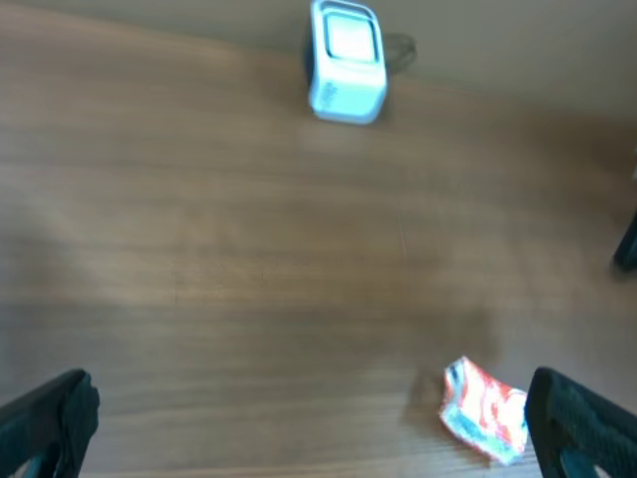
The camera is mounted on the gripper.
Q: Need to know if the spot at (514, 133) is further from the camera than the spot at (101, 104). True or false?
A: true
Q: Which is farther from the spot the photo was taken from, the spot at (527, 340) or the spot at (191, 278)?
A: Measured from the camera, the farther of the spot at (527, 340) and the spot at (191, 278) is the spot at (527, 340).
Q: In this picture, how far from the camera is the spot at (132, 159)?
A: As far as I can tell, the spot at (132, 159) is 41.9 cm from the camera.
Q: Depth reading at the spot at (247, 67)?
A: Measured from the camera, the spot at (247, 67) is 55.8 cm away.
